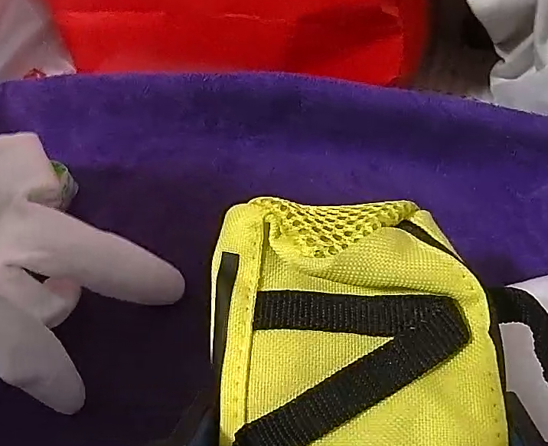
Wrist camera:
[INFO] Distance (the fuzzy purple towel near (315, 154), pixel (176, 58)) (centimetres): 10
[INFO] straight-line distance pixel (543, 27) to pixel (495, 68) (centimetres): 5
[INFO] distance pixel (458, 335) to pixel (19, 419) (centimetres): 16
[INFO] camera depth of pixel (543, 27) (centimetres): 17
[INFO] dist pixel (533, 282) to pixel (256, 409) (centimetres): 8
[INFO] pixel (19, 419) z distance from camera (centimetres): 16
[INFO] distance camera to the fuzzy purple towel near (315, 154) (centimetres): 21
